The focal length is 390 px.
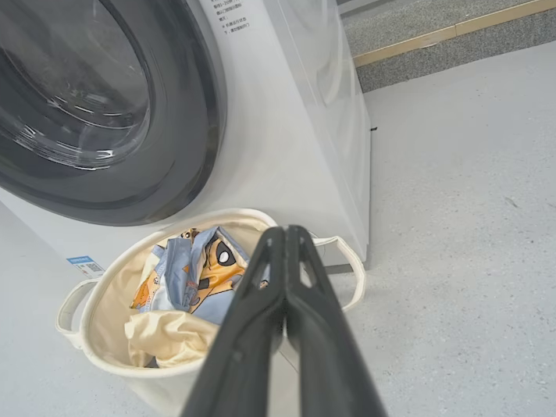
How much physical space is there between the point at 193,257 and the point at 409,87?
0.813 metres

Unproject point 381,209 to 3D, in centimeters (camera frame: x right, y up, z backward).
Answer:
(20.4, -0.2, -76.8)

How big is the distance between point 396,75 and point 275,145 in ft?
2.417

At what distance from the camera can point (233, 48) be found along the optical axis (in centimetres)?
41.8

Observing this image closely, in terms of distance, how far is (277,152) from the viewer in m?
0.514

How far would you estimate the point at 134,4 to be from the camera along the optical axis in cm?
38.1

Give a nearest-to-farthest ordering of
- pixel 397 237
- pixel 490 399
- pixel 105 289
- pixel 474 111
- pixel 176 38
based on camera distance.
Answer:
pixel 176 38 < pixel 490 399 < pixel 105 289 < pixel 397 237 < pixel 474 111

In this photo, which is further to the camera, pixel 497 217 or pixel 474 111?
pixel 474 111

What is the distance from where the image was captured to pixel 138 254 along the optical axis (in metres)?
0.627

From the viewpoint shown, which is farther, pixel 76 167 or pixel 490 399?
pixel 76 167

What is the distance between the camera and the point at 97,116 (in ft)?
1.833

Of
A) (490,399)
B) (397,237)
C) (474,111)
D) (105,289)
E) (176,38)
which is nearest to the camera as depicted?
(176,38)

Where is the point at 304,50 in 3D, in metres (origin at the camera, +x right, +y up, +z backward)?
(0.034, 0.203, -0.484)

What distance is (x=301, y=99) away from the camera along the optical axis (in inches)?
17.77

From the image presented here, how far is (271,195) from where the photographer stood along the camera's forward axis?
576mm

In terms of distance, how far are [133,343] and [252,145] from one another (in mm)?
275

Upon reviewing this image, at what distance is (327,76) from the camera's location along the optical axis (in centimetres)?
57.4

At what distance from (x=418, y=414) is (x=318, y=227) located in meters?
0.276

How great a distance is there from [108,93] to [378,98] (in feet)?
2.565

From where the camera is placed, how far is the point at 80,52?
482 mm

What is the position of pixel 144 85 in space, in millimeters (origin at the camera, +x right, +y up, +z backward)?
(-168, 154, -479)

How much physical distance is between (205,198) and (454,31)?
2.686 feet

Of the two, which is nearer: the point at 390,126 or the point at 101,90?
the point at 101,90
